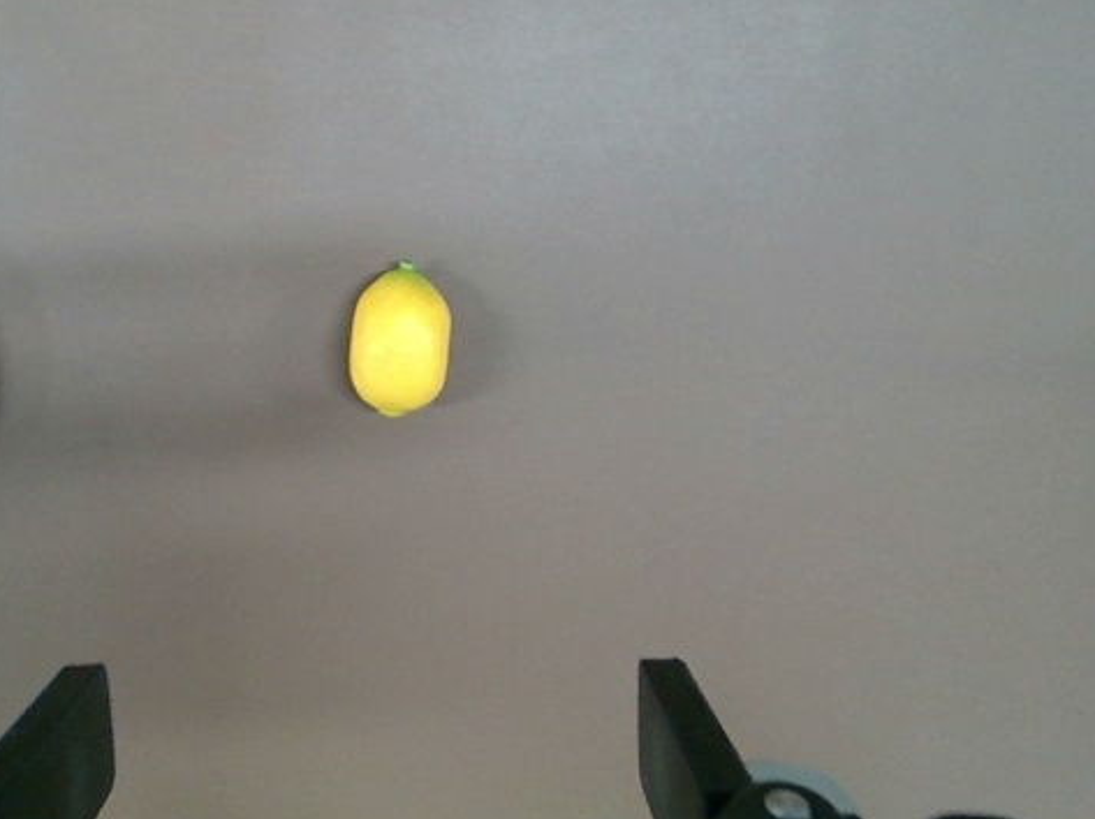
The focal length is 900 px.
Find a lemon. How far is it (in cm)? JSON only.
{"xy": [401, 315], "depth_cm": 51.3}
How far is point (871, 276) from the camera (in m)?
0.56
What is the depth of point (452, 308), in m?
0.57
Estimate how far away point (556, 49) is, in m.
0.53
